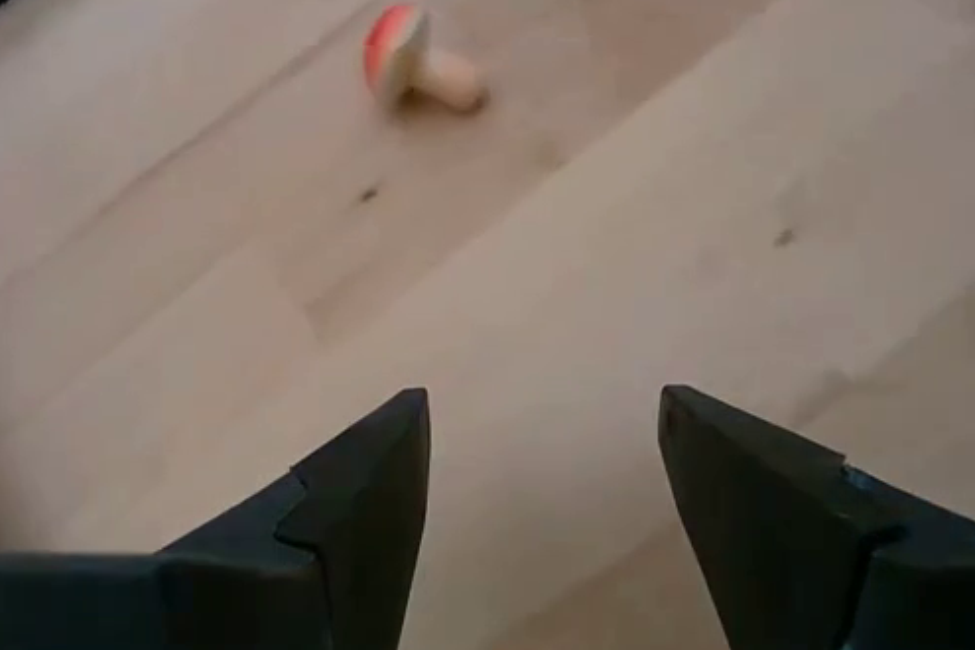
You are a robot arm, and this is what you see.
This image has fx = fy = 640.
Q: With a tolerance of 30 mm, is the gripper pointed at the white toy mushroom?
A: No
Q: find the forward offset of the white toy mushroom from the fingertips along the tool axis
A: The white toy mushroom: 103 mm.
